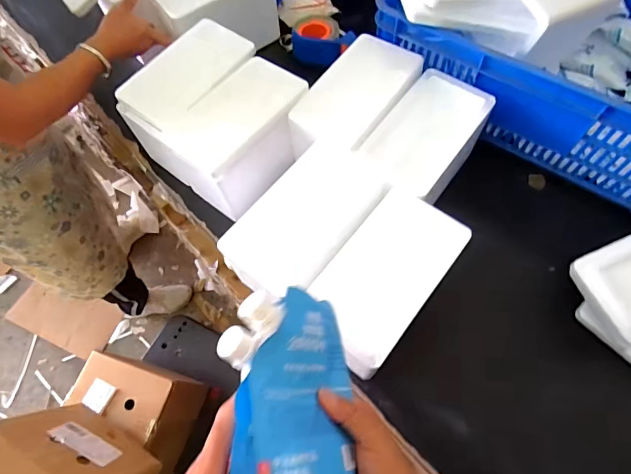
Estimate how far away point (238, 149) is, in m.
0.600
